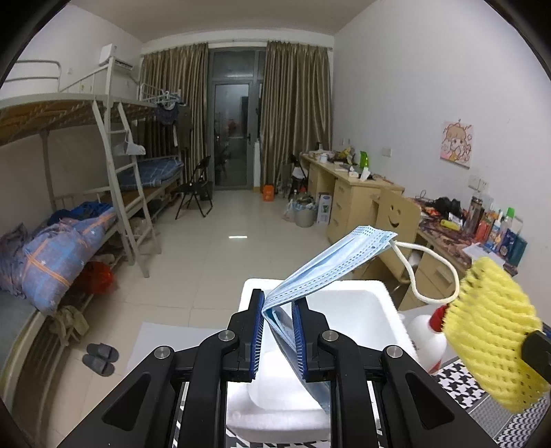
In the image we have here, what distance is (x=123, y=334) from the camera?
3.279ft

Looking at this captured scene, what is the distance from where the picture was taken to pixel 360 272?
1.477 meters

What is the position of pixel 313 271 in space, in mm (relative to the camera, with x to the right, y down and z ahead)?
(21, 18, 118)

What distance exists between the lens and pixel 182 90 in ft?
8.403

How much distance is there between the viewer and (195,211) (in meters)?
2.797

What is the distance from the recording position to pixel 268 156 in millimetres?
3293

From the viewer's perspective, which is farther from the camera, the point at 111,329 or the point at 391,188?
the point at 391,188

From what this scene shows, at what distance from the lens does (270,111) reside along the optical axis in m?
2.984

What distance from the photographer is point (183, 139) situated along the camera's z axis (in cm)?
275.5

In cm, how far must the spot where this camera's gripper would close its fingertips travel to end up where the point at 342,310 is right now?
16.1

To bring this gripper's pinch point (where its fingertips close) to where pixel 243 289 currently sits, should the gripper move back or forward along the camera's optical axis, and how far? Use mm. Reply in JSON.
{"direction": "forward", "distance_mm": 107}

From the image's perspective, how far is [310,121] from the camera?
3135 millimetres

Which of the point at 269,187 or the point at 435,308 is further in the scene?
the point at 269,187

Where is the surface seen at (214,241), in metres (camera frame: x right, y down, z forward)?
(-0.636, 0.020, 2.104)

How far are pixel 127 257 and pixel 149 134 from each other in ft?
8.094

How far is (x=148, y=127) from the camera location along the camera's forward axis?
2776 millimetres

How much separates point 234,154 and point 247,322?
3.758 meters

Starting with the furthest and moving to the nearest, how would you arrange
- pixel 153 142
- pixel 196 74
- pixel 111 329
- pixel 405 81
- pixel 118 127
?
1. pixel 153 142
2. pixel 196 74
3. pixel 118 127
4. pixel 405 81
5. pixel 111 329

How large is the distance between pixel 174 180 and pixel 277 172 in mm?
1666

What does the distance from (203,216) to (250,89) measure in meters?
2.305

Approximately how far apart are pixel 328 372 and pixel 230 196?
3474 millimetres

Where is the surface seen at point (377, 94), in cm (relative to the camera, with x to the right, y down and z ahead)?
(112.4, -162.8, 177.1)

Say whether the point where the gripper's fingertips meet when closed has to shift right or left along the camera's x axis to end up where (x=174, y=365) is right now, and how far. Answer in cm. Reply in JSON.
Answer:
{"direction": "left", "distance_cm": 3.8}

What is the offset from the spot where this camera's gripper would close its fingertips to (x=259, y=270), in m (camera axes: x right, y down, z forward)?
(-0.146, 0.217, 1.622)

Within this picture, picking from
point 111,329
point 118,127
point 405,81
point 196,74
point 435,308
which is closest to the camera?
point 435,308

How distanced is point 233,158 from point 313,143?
1412 millimetres

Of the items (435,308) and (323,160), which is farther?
(323,160)
